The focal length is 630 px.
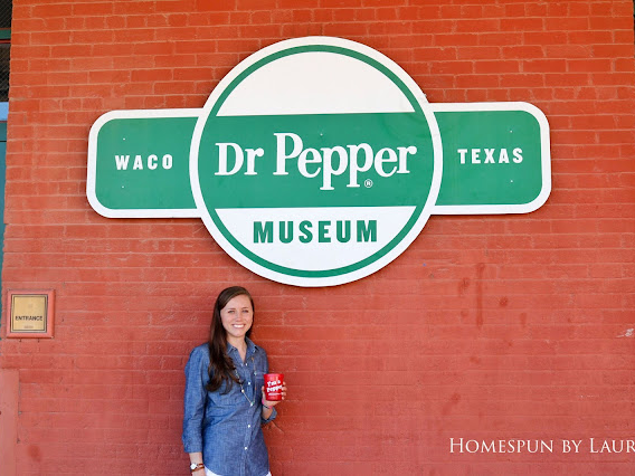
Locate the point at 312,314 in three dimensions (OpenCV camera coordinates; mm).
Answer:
(-29, 447, 3673)

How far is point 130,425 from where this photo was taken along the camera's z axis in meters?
3.71

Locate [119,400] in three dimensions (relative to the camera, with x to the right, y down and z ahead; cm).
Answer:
(-117, 96, 372)

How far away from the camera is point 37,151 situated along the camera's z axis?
12.8 feet

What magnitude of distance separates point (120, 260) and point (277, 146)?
117 centimetres

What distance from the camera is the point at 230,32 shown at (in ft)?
12.7

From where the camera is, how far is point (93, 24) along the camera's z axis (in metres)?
3.95

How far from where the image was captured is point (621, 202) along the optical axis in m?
3.61

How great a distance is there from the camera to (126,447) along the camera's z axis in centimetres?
370

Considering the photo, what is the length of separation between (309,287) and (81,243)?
1414 millimetres

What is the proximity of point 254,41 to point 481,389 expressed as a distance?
2468mm

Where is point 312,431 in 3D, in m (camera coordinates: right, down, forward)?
(-0.03, 1.12, 3.63)

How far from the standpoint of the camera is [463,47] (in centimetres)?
376

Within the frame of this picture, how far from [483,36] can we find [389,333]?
6.10 feet

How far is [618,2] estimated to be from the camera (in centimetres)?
373

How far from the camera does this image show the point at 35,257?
3835mm

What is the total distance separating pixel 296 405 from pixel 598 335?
1.77m

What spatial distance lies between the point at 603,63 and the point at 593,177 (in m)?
0.69
